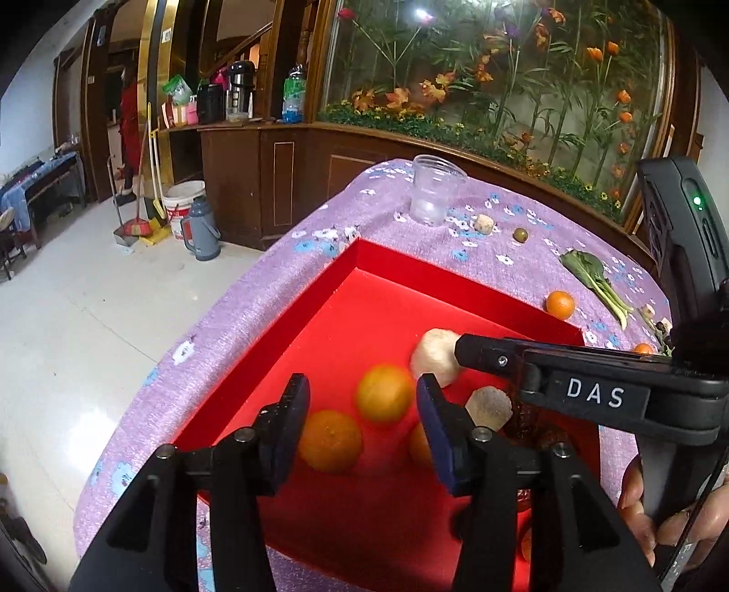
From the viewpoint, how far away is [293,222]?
151.7 centimetres

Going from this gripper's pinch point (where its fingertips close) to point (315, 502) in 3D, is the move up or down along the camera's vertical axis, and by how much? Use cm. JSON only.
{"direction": "down", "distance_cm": 6.6}

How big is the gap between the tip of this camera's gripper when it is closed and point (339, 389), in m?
0.047

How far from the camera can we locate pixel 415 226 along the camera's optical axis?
1.159 ft

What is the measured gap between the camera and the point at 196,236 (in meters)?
1.305

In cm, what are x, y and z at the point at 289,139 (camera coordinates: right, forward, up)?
(-36.4, 115.8, 82.0)

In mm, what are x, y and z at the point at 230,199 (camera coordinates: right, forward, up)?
(-739, 1353, 596)

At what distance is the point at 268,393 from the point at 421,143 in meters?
1.244

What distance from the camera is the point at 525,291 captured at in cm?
28.9

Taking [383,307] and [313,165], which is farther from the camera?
[313,165]

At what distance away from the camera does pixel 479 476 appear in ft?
0.200

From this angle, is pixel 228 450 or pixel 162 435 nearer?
pixel 228 450

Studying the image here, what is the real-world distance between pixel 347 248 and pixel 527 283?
231 mm

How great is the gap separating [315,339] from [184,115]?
68.20 inches

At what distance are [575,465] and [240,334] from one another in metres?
0.199

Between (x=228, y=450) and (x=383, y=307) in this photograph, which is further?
(x=383, y=307)

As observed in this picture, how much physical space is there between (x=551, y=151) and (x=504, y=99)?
343mm

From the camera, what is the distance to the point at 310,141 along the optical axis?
1.199 meters

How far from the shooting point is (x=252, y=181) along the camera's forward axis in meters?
1.253

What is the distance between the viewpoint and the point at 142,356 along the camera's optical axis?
92.0 centimetres

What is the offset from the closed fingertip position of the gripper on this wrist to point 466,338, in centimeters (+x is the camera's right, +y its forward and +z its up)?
(5.7, 1.7, 1.7)

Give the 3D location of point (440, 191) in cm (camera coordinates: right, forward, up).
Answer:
(10.1, 33.8, 15.2)

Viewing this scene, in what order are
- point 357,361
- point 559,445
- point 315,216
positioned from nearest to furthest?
point 559,445 → point 357,361 → point 315,216

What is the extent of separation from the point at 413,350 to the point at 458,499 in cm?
11.1

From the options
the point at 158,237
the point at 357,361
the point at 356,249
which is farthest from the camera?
the point at 158,237

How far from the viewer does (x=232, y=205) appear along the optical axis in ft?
4.502

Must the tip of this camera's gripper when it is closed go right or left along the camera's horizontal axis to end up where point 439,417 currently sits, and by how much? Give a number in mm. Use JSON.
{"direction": "right", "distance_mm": 26}
